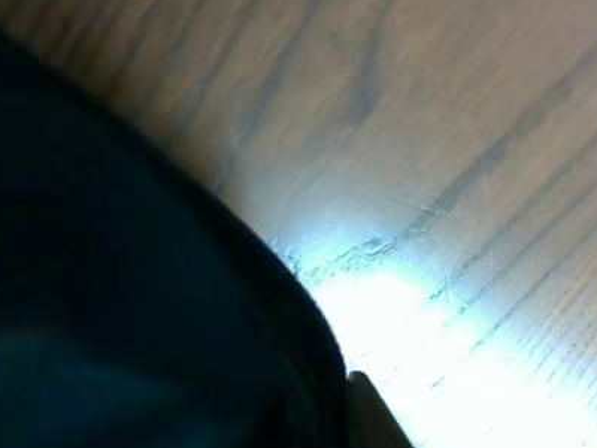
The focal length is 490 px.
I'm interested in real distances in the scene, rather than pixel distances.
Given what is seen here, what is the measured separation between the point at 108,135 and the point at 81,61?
17 mm

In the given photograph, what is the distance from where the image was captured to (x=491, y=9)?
0.429ft

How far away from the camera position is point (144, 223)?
12.4cm

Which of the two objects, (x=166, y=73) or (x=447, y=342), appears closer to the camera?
(x=166, y=73)

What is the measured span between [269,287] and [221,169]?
3.5cm

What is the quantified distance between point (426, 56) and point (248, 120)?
2.01 inches

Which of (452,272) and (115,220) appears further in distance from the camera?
(452,272)

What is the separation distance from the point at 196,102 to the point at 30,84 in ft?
0.12

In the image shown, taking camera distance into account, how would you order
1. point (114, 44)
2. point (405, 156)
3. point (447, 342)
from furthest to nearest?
point (447, 342) → point (405, 156) → point (114, 44)

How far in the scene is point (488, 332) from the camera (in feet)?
0.53

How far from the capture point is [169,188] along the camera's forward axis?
12.2cm

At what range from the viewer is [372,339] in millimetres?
151

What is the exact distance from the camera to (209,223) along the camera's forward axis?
0.416 ft

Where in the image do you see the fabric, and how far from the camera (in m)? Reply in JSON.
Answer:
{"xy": [27, 297], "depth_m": 0.125}

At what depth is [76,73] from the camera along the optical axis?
0.11 m

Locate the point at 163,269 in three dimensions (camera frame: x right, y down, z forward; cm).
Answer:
(-3.5, 1.2, 12.7)

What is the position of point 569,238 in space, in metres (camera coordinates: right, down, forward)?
(0.091, 0.005, 0.158)

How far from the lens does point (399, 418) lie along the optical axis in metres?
0.16
